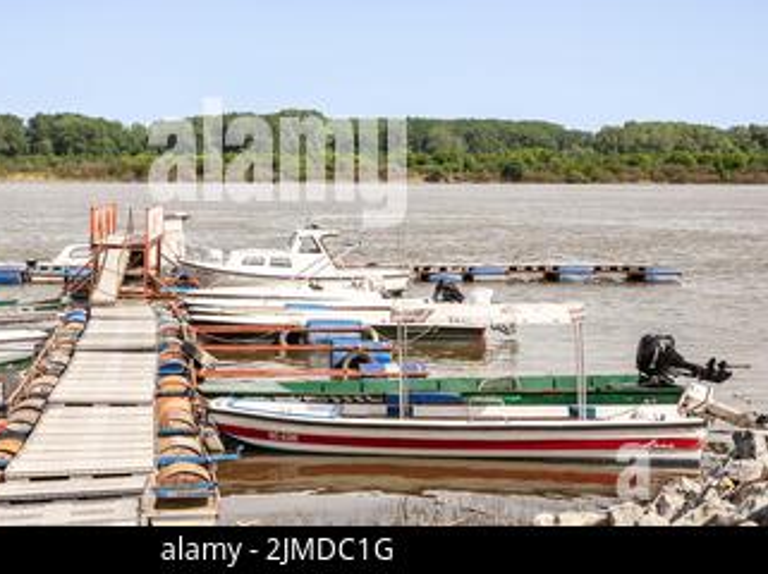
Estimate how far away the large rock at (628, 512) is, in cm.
1202.3
